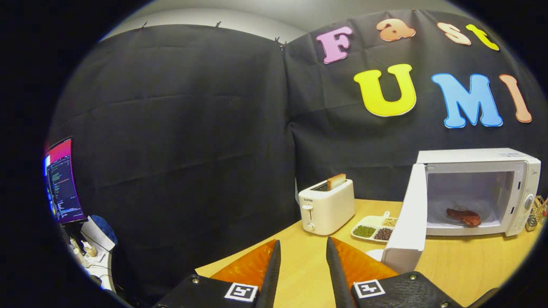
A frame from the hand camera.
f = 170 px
**Does pixel 346,203 appear deeper in the image than pixel 270,126? Reply YES or NO.**
NO

**Farther one, pixel 232,205 or pixel 301,94?**
Pixel 301,94

**Tell me how much more distant pixel 249,129 is than pixel 323,242.**
42.9 centimetres

**how far away is pixel 336,65 from the camera in this shot**
84.7 centimetres

**what's the real distance pixel 249,129 to pixel 323,242**
67.2 centimetres

**What distance separates pixel 346,203 from pixel 270,126?**
61.3 centimetres

